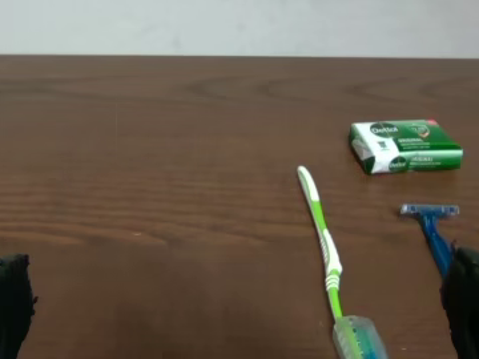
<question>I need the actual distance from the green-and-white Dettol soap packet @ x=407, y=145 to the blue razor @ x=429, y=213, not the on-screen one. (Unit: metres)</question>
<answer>0.069</answer>
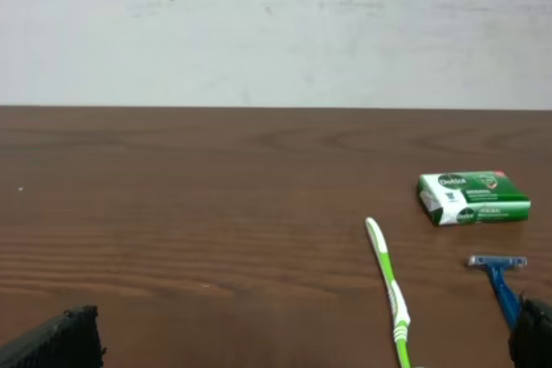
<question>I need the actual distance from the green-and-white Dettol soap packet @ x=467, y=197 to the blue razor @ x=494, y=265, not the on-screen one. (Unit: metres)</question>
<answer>0.068</answer>
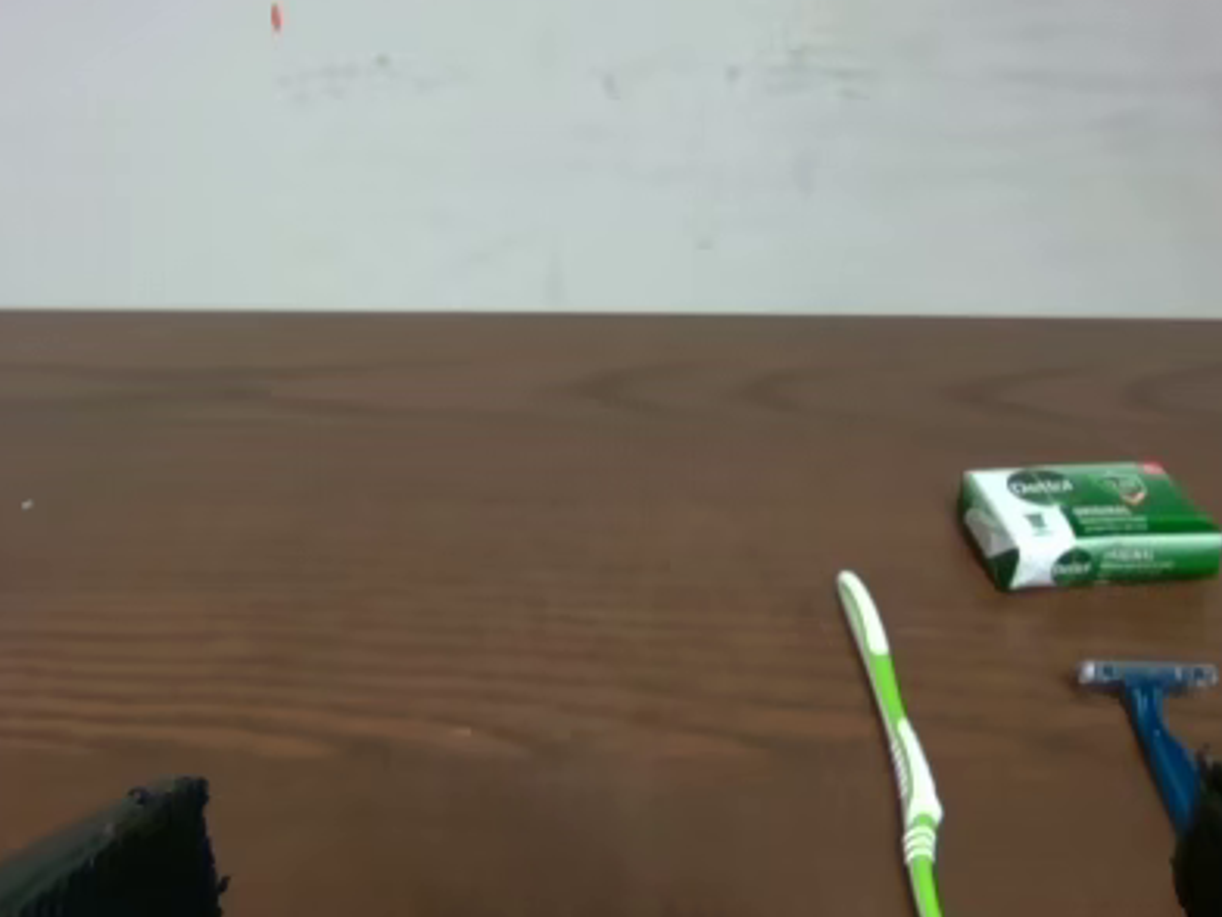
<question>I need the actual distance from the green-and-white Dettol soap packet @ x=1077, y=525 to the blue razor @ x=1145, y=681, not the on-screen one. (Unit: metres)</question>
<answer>0.067</answer>
